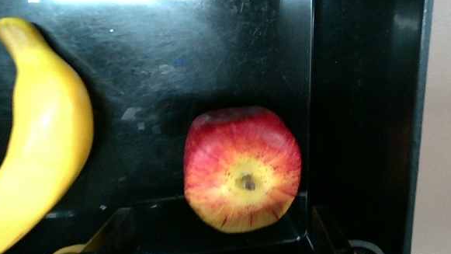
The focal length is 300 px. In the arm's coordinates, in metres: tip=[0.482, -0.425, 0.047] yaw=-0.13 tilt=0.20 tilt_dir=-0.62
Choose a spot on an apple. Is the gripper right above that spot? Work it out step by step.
Apple: pixel (243, 168)
Spot straight below the gripper: (225, 213)
Offset right in the image ~ 0.010 m
Offset up in the image ~ 0.027 m
Image right, in the arm's axes = (cos(yaw), sin(yaw)) = (cos(-0.13), sin(-0.13)) = (0.992, -0.130)
Image up, in the arm's axes = (-sin(yaw), cos(yaw)) = (0.130, 0.992)
Move = offset right * image right + offset up * image up = 0.010 * (0.992, -0.130) + 0.027 * (0.130, 0.992) = (0.013, 0.025) m
Target = tip + move = (0.482, -0.425) + (0.013, 0.025) = (0.495, -0.400) m
Distance to move = sqrt(0.013**2 + 0.025**2) = 0.028 m
Lined up (within 0.02 m)? 0.028 >= 0.02, so no
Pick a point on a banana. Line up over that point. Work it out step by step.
Banana: pixel (40, 143)
Spot straight below the gripper: (225, 213)
Offset right in the image ~ -0.095 m
Offset up in the image ~ 0.041 m
Image right, in the arm's axes = (cos(yaw), sin(yaw)) = (cos(-0.13), sin(-0.13)) = (0.992, -0.130)
Image up, in the arm's axes = (-sin(yaw), cos(yaw)) = (0.130, 0.992)
Move = offset right * image right + offset up * image up = -0.095 * (0.992, -0.130) + 0.041 * (0.130, 0.992) = (-0.089, 0.053) m
Target = tip + move = (0.482, -0.425) + (-0.089, 0.053) = (0.393, -0.372) m
Distance to move = sqrt((-0.089)**2 + 0.053**2) = 0.104 m
Already lined up (within 0.02 m)? 0.104 >= 0.02, so no
